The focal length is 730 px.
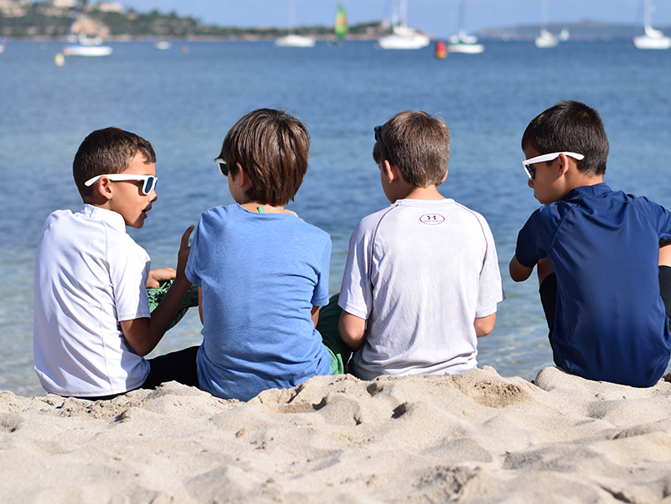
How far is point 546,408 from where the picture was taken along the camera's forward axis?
2721mm

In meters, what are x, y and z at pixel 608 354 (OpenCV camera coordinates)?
(1.15, 0.43, 3.02)

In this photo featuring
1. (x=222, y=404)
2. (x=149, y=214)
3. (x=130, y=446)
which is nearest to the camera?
(x=130, y=446)

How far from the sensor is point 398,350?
3.02 meters

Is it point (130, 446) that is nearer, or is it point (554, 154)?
point (130, 446)

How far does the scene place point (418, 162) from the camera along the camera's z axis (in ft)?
9.87

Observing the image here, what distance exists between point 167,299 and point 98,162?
25.4 inches

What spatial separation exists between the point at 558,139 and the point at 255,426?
70.6 inches

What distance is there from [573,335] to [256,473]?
1545mm

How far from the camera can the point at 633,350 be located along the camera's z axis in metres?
2.99

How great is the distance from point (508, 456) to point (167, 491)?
1.03 m

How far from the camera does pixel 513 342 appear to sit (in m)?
5.22

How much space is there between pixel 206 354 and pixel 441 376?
3.16 ft

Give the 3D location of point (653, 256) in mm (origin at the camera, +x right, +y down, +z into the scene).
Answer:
(1311, 19, 2949)

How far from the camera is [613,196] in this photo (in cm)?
305

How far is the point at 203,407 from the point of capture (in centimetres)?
278

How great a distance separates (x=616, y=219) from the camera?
2.96 meters

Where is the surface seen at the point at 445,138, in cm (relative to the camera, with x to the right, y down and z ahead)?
(47, -48, 306)

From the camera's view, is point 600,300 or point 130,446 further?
point 600,300

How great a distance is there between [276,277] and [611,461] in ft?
4.42

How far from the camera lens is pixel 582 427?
2.48 metres

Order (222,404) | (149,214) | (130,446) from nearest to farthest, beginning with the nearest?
(130,446)
(222,404)
(149,214)

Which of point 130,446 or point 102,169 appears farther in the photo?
point 102,169
